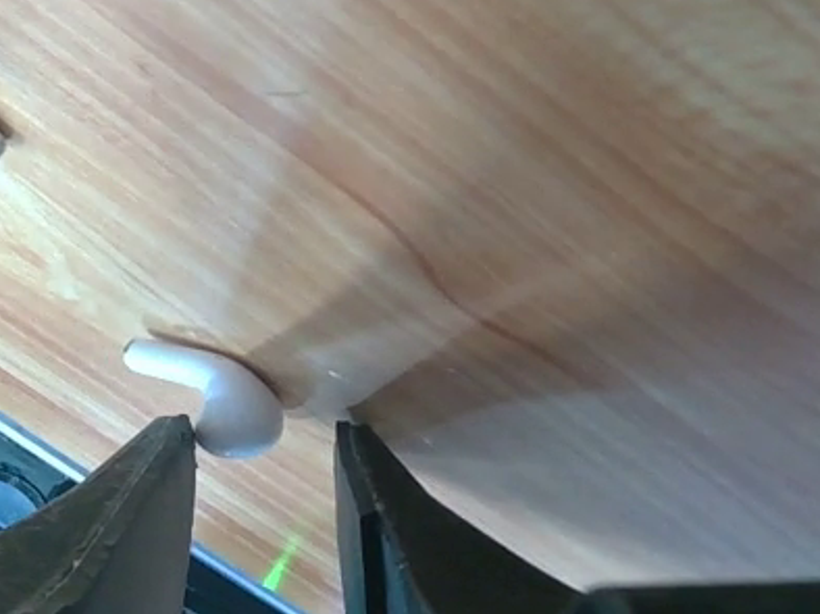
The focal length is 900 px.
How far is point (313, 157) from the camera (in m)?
0.090
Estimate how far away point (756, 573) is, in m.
0.118
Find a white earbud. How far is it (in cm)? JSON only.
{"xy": [242, 408], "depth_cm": 15.2}
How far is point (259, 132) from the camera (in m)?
0.091
